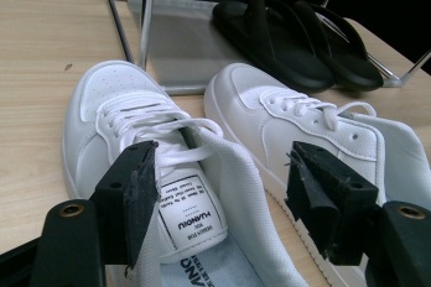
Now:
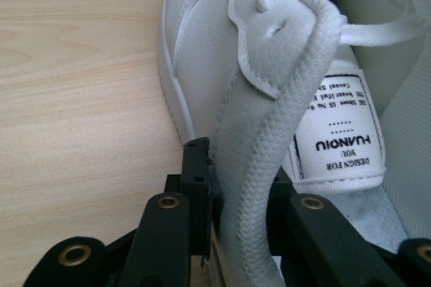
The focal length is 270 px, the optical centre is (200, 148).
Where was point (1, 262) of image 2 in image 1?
out of view
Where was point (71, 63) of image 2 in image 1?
[40, 177]
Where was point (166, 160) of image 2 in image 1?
hidden
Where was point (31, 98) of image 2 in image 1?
[5, 206]
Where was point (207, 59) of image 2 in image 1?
hidden
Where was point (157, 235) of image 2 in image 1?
on the gripper
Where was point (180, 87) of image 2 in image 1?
hidden
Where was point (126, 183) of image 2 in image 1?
hidden
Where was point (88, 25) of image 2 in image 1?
[57, 146]
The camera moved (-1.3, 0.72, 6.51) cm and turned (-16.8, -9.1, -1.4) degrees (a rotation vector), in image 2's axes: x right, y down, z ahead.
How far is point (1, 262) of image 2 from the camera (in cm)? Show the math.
In image 1: out of view, so can't triangulate
Estimated depth: about 12.3 cm
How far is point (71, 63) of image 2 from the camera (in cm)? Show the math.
In image 1: (40, 177)
Lens distortion: small
Without the rotation = (40, 177) rotated by (16.8, 9.1, 1.4) degrees = (92, 95)
Parallax in y = 95 - 63 = 32 px
Pixels from centre = 95 - 148 = -53 px
Depth = (focal length * move down - pixels from centre * move ahead) / parallax = (270 * 0.72 - (-53) * 6.51) / 32 = (194.4 - (-345.03)) / 32 = 539.43 / 32 = 16.9 cm
